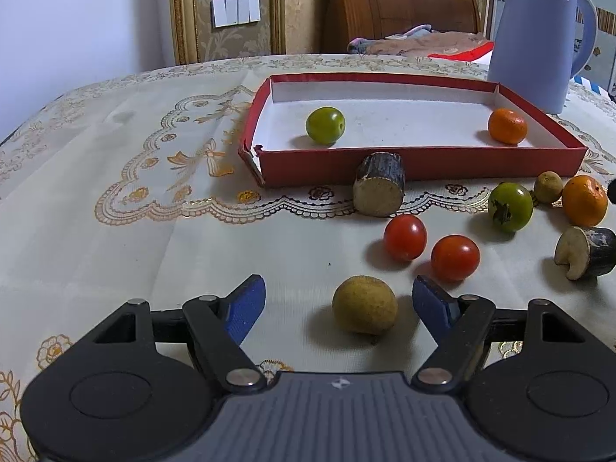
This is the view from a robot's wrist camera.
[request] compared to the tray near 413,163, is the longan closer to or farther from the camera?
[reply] Closer.
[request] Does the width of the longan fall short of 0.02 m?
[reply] No.
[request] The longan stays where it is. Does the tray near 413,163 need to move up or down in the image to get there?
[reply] Down.
